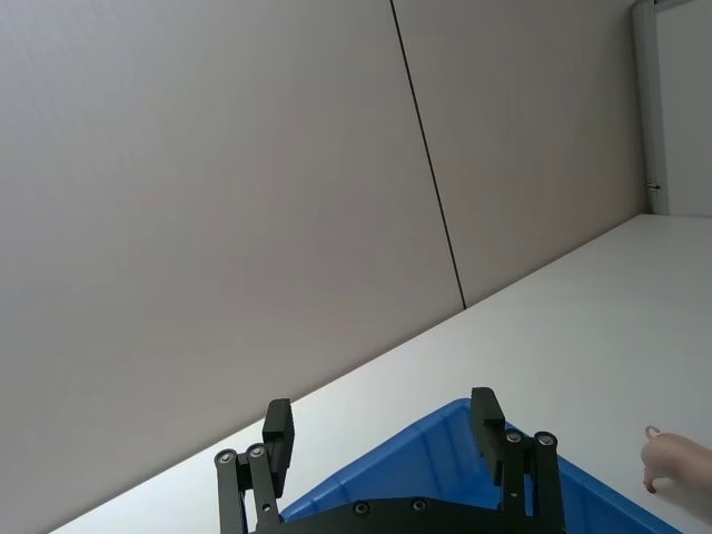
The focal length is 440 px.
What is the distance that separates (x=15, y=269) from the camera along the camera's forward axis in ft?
1.31

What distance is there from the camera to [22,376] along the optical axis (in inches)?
16.11

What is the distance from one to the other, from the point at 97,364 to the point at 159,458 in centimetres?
12.9

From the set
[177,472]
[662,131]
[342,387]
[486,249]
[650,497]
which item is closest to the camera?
[650,497]

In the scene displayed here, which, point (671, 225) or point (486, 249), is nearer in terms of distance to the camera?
point (486, 249)

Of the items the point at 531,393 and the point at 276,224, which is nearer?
the point at 531,393

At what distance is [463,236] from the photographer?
63.4 cm

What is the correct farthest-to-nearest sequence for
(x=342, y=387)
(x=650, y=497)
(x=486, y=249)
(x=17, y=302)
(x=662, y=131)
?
(x=662, y=131) > (x=486, y=249) > (x=342, y=387) > (x=17, y=302) > (x=650, y=497)

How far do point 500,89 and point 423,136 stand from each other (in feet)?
0.47

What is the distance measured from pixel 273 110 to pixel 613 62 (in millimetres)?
573

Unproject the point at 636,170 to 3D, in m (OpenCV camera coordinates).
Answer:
(0.495, -0.159, 0.770)

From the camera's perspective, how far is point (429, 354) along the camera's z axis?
0.56 m

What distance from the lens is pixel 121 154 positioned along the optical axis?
1.407 feet

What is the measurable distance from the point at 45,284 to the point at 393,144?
411 millimetres

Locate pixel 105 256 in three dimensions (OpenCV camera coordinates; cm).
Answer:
(-25.1, -0.4, 43.2)

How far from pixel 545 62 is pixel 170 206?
0.56 metres

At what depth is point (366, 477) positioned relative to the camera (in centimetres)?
31.1

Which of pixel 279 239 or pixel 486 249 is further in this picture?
pixel 486 249

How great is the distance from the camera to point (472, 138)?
613mm

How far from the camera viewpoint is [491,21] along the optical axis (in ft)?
1.95

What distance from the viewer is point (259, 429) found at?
0.51 m

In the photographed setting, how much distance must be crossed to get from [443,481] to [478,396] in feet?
0.72

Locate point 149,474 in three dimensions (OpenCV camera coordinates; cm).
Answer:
(-22.8, 23.4, 47.5)
